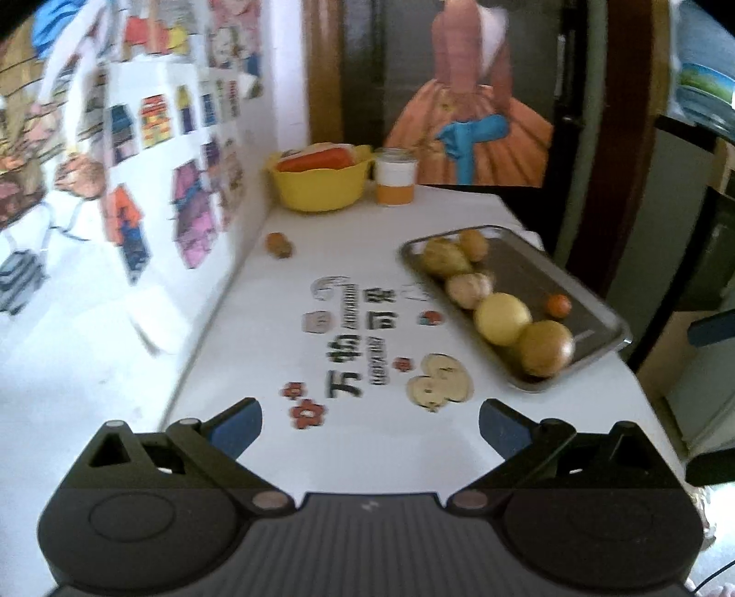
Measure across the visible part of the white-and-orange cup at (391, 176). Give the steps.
Physical span ≈ 7.9 cm
Edges: (374, 176), (416, 178)
Span in pixels = sqrt((416 - 374)^2 + (178 - 176)^2) = 42 px
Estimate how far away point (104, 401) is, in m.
0.190
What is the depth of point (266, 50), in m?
0.495
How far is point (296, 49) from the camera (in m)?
0.540
